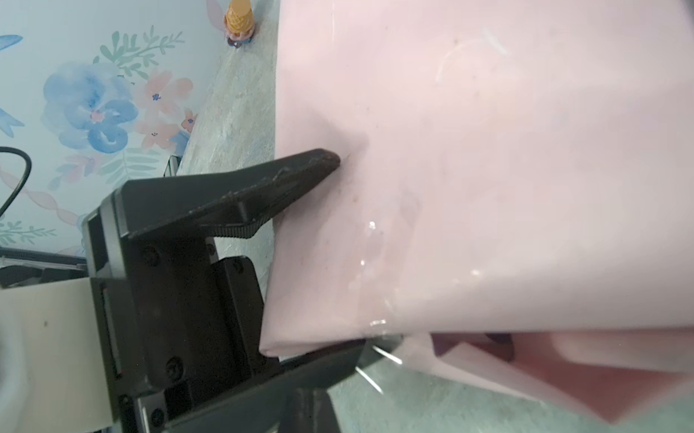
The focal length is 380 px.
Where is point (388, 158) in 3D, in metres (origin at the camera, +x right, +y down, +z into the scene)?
(0.011, -0.016, 0.112)

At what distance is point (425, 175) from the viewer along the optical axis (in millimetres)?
98

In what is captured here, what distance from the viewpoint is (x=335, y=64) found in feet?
0.47

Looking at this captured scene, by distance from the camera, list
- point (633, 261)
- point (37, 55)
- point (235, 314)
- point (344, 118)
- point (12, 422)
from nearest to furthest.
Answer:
point (633, 261) → point (12, 422) → point (344, 118) → point (235, 314) → point (37, 55)

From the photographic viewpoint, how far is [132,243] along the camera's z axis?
132 mm

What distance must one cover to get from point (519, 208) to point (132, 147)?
0.71 m

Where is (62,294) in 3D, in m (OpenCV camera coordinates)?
(-0.099, 0.025, 0.122)

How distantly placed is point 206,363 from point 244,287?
36 mm

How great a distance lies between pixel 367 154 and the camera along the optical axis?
0.12m

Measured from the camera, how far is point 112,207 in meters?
0.13

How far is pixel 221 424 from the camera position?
4.53 inches

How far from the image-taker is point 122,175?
0.66m

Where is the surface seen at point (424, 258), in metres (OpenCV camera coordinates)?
(0.018, 0.009, 0.093)

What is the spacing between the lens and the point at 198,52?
23.15 inches

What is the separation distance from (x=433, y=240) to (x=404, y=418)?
131 millimetres

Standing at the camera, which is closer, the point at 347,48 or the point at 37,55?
the point at 347,48

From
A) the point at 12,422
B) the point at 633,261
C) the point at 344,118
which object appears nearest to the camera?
the point at 633,261

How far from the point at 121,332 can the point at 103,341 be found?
0.01 meters

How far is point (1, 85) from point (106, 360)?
23.43 inches

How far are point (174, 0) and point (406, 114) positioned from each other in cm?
57.7

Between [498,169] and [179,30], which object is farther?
[179,30]

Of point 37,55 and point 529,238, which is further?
point 37,55

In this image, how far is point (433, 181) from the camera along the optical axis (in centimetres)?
9.5
